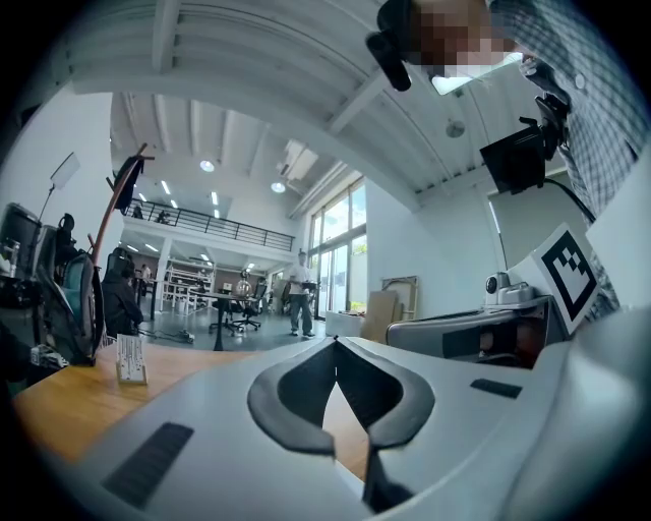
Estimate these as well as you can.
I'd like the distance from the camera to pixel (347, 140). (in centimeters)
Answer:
150.8 cm
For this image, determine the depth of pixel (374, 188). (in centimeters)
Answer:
355.4 cm
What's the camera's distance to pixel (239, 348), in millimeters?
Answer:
1737 mm
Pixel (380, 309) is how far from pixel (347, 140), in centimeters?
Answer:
262.5 cm
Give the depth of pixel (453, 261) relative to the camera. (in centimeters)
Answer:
196.7 cm
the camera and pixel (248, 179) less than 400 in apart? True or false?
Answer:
True
